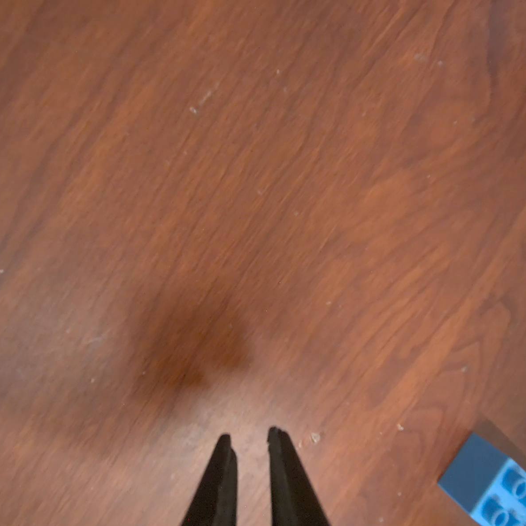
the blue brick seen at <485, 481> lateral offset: 106 millimetres to the right
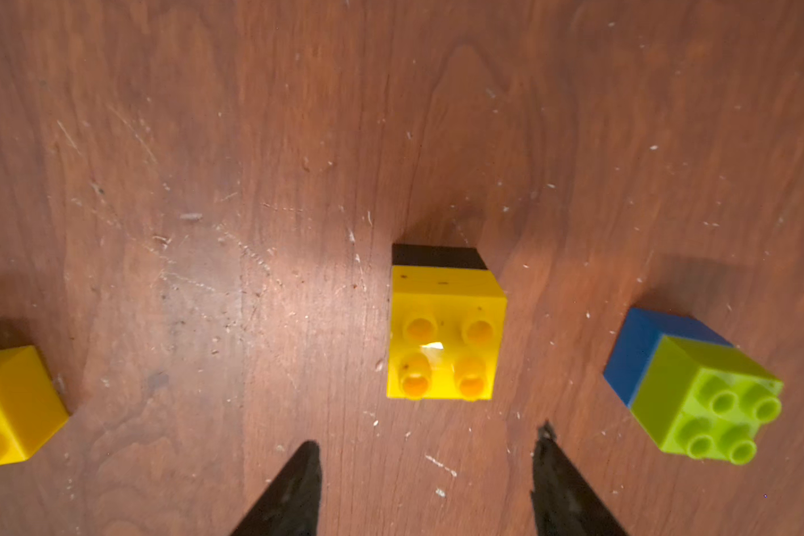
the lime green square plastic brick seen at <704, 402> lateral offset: 83 millimetres to the right
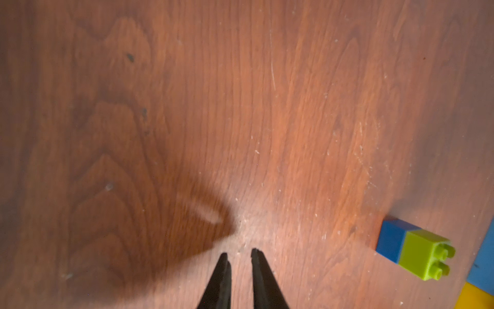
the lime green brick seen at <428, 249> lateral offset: 154 millimetres to the right
